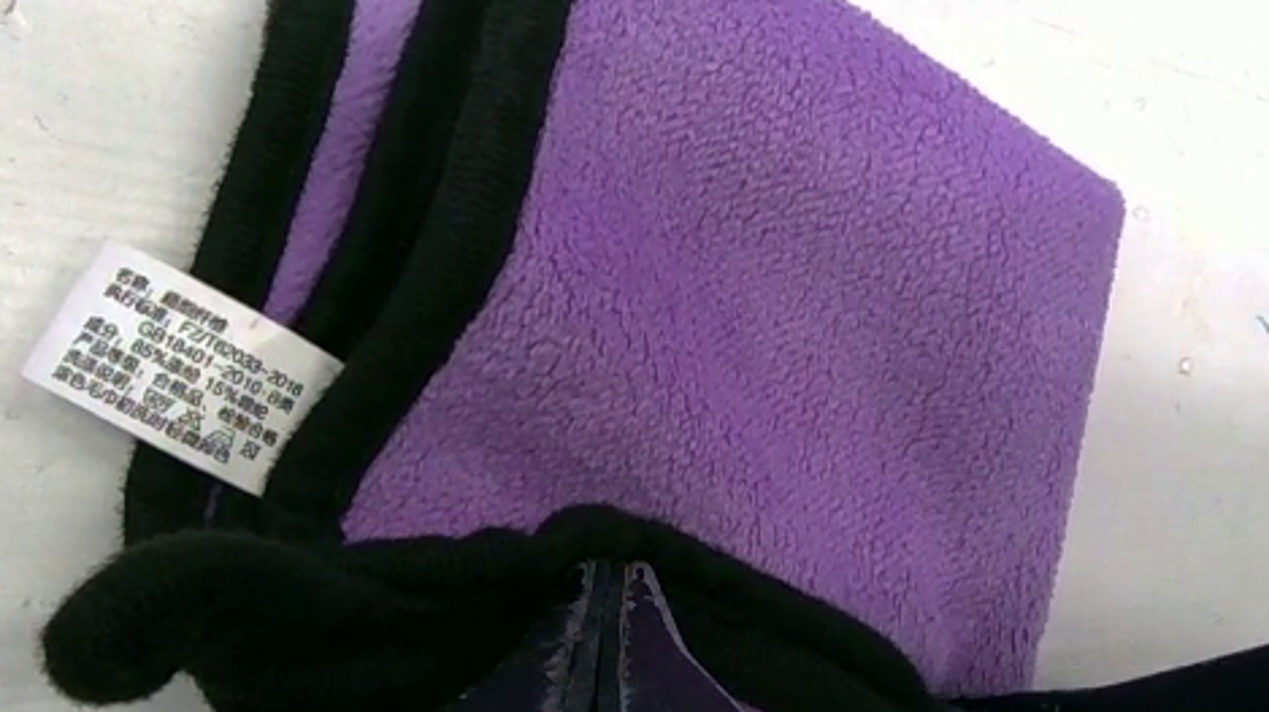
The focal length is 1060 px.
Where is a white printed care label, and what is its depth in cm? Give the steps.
Position in the image: (158, 353)
Edges: (63, 304), (295, 426)
Size in pixels = sqrt((295 - 63)**2 + (426 - 304)**2) = 262 px
Real size ~ 3.4 cm
Distance = focal length * real size / size in pixels = 1060 * 3.4 / 262 = 13.8 cm
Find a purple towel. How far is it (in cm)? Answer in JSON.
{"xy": [699, 285], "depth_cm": 15.6}
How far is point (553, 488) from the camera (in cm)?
14.7
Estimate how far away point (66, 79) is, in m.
0.139
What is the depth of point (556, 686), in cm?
9.9
